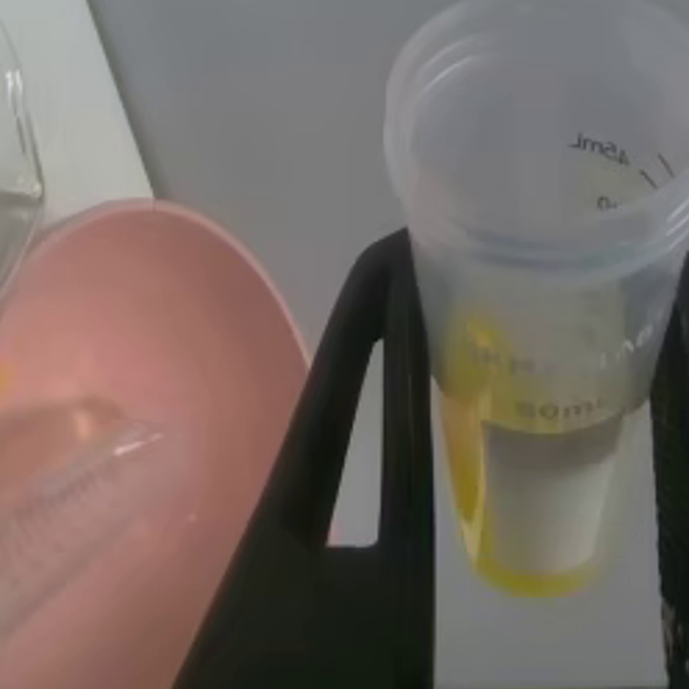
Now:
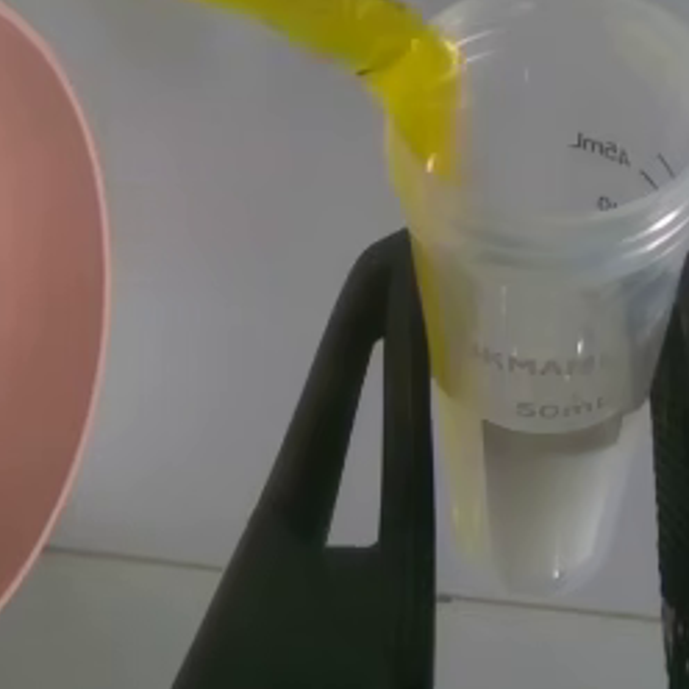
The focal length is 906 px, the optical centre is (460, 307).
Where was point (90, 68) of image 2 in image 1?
[285, 244]
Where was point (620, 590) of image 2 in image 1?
out of view
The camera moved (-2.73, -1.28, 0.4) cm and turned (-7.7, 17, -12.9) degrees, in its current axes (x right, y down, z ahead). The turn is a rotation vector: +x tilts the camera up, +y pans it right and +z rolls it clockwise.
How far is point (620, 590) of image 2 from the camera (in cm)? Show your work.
Match in image 1: out of view, so can't triangulate
Depth ≈ 38.6 cm
